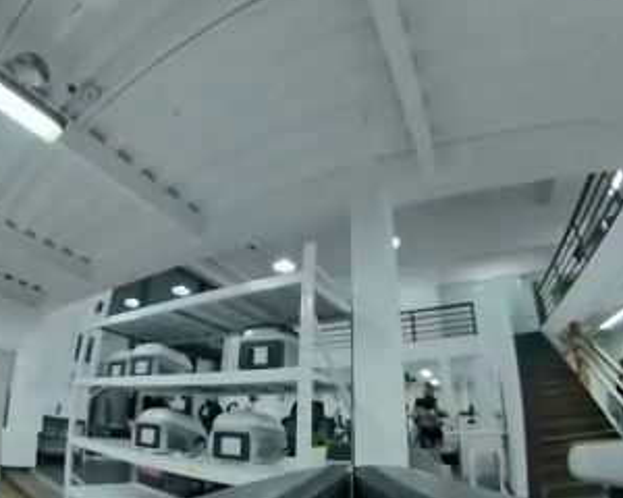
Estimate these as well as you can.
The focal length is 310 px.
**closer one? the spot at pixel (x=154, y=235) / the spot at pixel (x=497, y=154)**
The spot at pixel (x=497, y=154).

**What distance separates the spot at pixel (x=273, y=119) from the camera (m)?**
1.93 m.

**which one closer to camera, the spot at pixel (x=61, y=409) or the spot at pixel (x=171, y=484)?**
The spot at pixel (x=171, y=484).

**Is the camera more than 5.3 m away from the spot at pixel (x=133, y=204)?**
Nope.

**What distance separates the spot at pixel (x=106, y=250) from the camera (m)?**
3.22 m.

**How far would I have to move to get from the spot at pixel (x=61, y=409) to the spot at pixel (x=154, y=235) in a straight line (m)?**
3.54 m.

